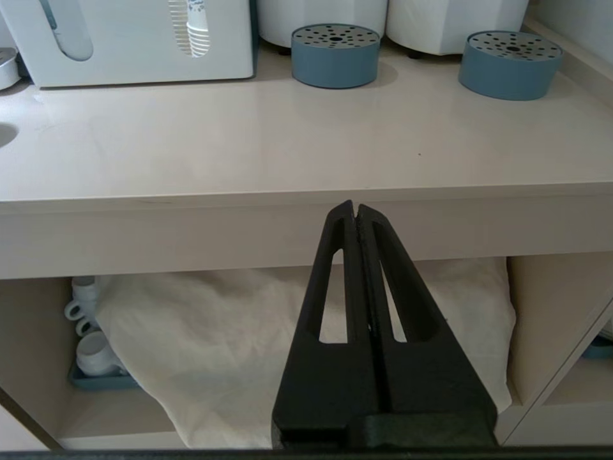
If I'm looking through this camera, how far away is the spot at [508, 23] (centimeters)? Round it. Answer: 57 centimeters
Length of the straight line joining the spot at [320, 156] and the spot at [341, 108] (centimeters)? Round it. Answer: 11 centimeters
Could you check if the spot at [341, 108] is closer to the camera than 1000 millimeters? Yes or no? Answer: yes
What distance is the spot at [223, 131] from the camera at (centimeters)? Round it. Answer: 45 centimeters
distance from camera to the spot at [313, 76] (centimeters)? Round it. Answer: 53 centimeters
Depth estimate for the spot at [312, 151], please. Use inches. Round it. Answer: 16 inches
